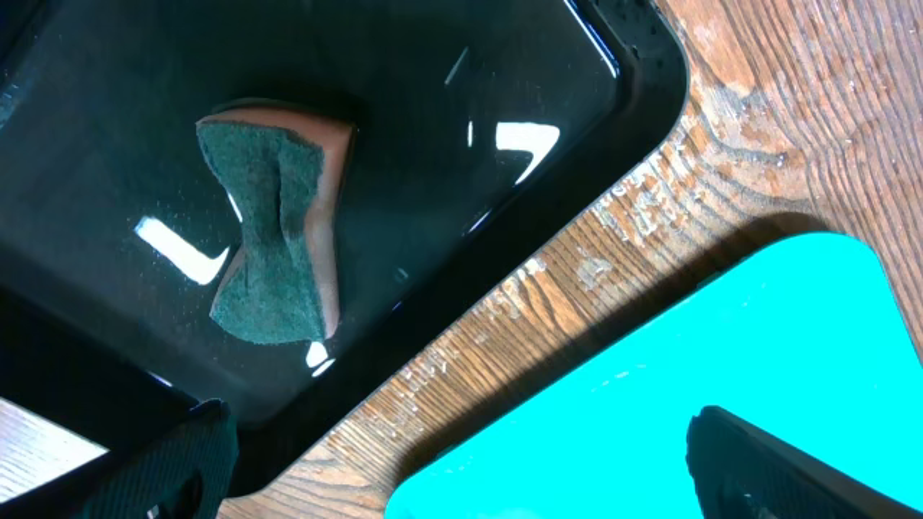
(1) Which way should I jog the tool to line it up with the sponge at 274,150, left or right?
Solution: left
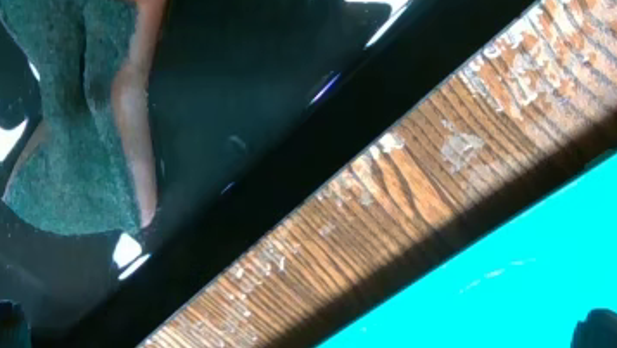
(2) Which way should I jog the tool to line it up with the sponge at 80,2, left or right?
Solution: left
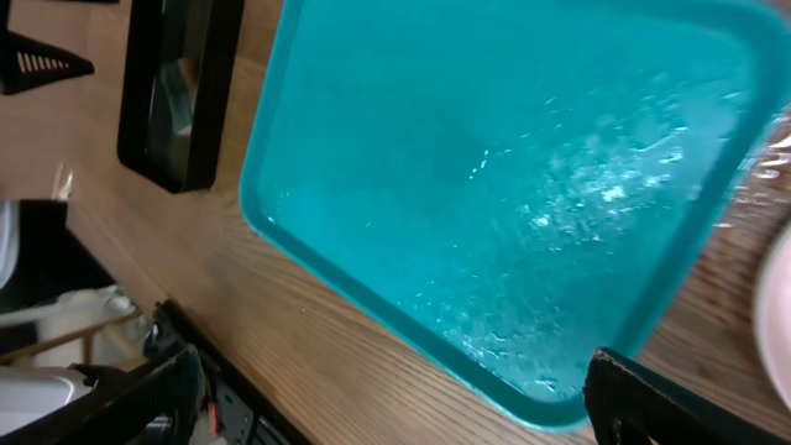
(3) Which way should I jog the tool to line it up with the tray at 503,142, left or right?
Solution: right
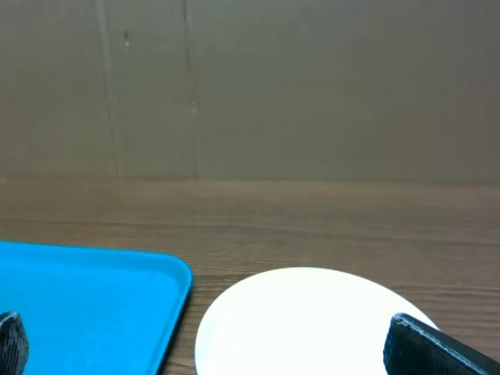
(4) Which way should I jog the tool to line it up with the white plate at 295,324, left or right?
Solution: right
